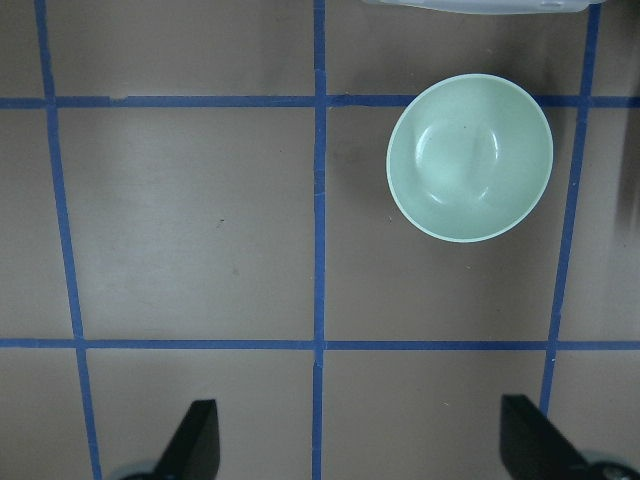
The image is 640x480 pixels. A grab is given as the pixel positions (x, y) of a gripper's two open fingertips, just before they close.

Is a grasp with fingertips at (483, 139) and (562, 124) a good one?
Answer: Yes

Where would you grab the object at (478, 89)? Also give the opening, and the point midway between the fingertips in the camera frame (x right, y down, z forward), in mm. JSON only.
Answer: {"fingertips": [[434, 242], [458, 156]], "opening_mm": 80, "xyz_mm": [112, -36, 419]}

